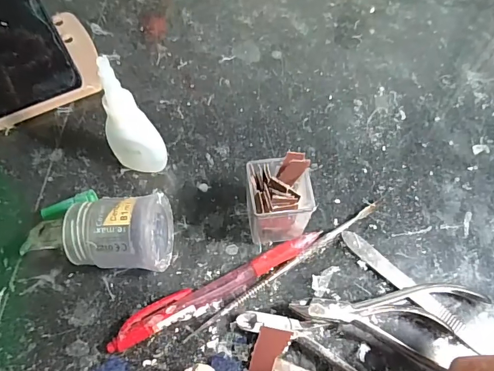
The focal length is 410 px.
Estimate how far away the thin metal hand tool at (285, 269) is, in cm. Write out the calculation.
Opposite edges: (182, 341), (377, 202)
Real size across the view ~ 15.0 cm
Size in pixels = sqrt((377 - 182)**2 + (341 - 202)**2) = 239 px
Distance from the camera = focal length * real size / size in pixels = 410 * 15.0 / 239 = 25.7 cm
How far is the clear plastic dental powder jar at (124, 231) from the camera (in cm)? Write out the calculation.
Opposite edges: (61, 231), (174, 231)
Real size across the view ~ 6.6 cm
Size in pixels = 174 - 61 = 113 px
Distance from the camera = focal length * real size / size in pixels = 410 * 6.6 / 113 = 23.9 cm
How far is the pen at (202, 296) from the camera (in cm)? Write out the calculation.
Opposite edges: (114, 338), (307, 247)
Real size across the view ~ 12.8 cm
Size in pixels = sqrt((307 - 114)**2 + (338 - 247)**2) = 213 px
Distance from the camera = focal length * real size / size in pixels = 410 * 12.8 / 213 = 24.6 cm
